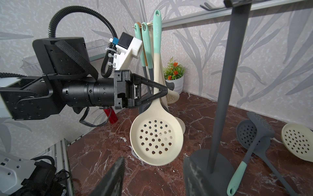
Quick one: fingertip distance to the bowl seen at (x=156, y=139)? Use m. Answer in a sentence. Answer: The gap is 0.121 m.
